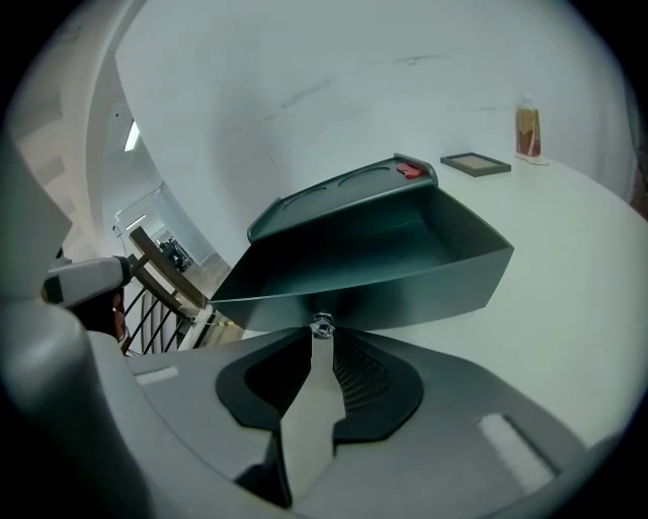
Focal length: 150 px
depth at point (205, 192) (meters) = 0.49
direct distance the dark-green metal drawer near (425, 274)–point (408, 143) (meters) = 0.41
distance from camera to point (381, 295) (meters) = 0.10
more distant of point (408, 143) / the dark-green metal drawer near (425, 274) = point (408, 143)
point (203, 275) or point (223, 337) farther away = point (203, 275)
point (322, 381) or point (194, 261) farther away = point (194, 261)
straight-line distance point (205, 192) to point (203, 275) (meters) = 3.52
